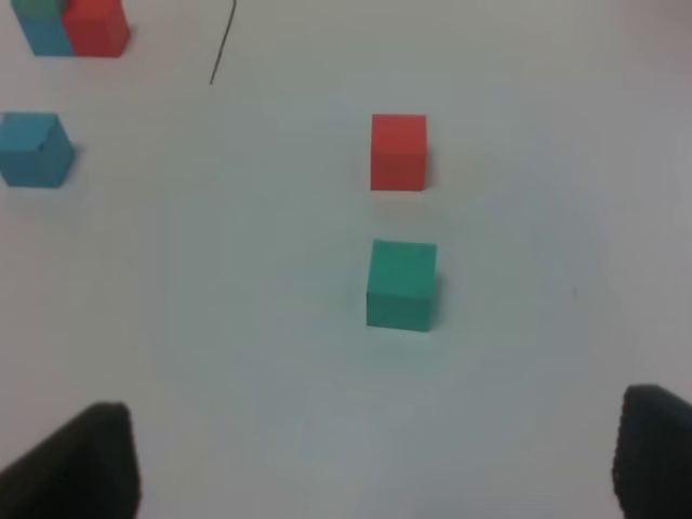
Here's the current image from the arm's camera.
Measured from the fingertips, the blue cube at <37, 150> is 42.5 centimeters away.
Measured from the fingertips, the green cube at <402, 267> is 28.0 centimeters away.
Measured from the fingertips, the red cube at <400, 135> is 37.4 centimeters away.
